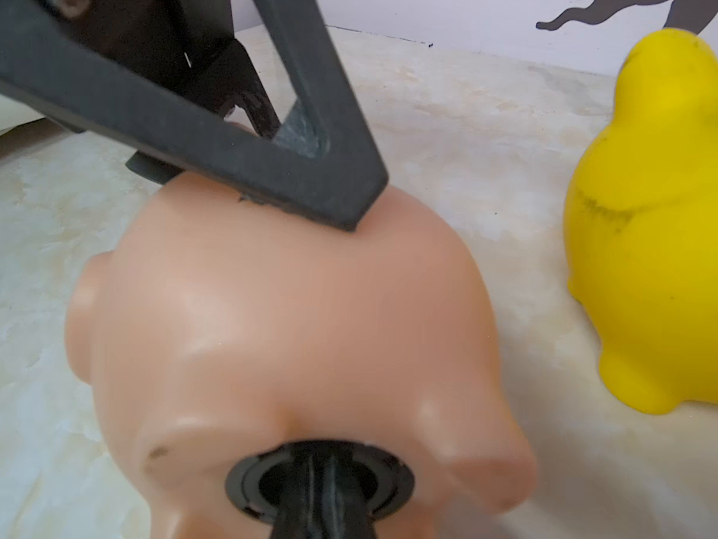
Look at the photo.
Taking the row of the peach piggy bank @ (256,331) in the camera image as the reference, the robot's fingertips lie below it.
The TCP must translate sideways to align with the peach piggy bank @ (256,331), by 1.3 cm to the left.
